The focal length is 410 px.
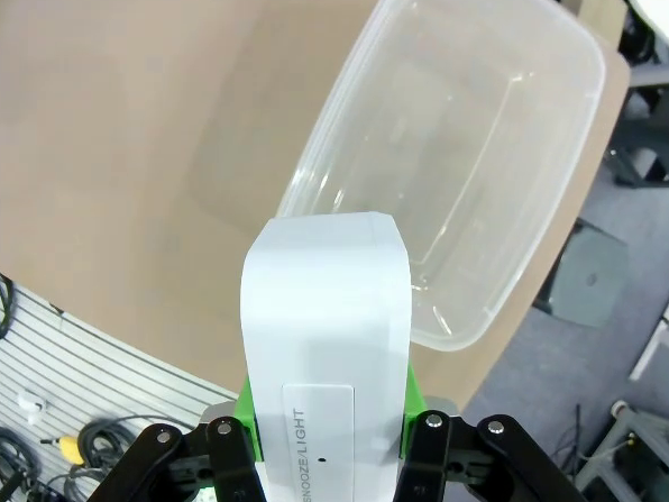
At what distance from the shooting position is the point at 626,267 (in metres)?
0.990

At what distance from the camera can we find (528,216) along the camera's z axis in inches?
13.89

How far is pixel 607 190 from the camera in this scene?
1.354 metres

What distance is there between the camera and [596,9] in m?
0.953

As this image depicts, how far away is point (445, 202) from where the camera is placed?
16.63 inches

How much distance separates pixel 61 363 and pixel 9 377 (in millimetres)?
172

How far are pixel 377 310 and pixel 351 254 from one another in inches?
0.63

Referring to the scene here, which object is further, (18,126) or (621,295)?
(621,295)

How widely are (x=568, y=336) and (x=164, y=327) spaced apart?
5.293ft

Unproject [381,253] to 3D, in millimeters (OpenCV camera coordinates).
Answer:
(12, 1, 106)

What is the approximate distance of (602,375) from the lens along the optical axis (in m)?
1.565

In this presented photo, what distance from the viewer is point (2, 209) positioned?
400 millimetres

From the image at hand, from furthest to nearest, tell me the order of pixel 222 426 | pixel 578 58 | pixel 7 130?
1. pixel 7 130
2. pixel 578 58
3. pixel 222 426

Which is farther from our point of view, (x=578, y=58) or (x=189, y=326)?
(x=189, y=326)

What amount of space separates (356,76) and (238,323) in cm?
29.0

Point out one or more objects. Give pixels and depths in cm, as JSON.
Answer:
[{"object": "bare white clock", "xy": [324, 353], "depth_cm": 10.4}]

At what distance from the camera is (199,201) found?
16.26 inches

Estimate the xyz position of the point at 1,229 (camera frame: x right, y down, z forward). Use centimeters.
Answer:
(-43.2, -3.1, 40.7)
